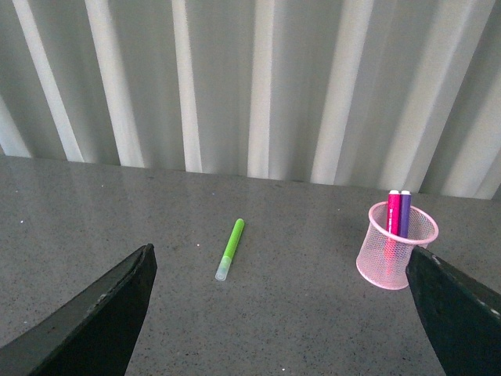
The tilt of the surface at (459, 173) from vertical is 3 deg.
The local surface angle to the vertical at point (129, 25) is 2 deg.
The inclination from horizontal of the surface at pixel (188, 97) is 84 deg.
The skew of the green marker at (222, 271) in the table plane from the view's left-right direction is 78 deg.
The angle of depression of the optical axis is 31 deg.
